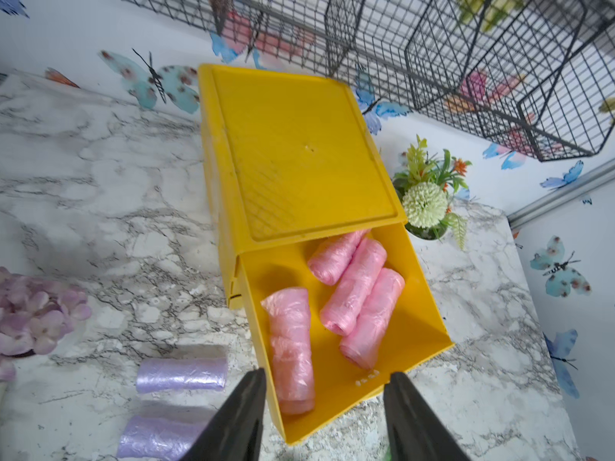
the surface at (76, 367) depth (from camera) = 326 mm
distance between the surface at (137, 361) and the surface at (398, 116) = 546 mm
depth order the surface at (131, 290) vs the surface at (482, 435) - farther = The surface at (482, 435)
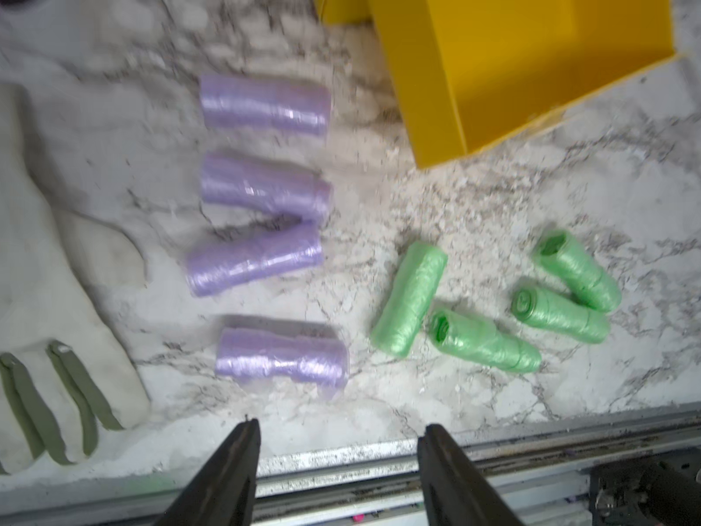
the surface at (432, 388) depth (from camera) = 307 mm
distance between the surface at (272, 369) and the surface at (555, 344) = 323 mm
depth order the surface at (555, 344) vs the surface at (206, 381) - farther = The surface at (555, 344)
